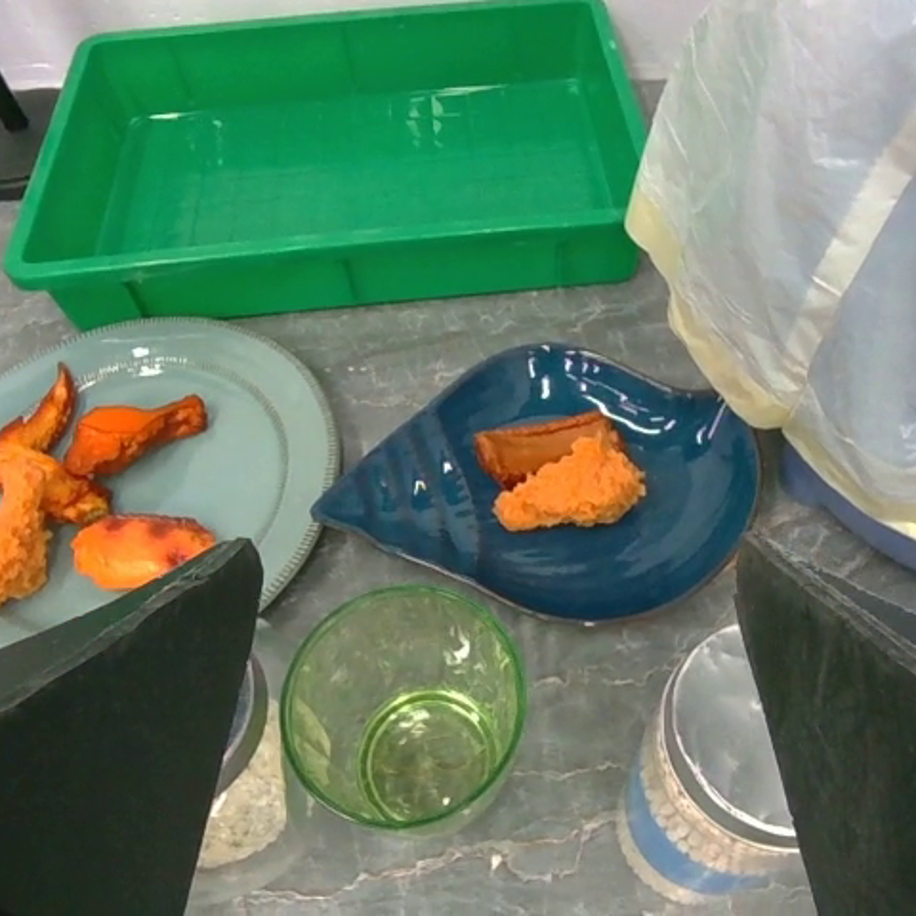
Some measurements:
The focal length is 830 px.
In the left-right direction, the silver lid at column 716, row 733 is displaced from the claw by six centimetres right.
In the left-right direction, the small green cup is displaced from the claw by four centimetres left.
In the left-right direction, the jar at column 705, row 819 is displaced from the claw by five centimetres right.
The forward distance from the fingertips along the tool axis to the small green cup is seven centimetres.
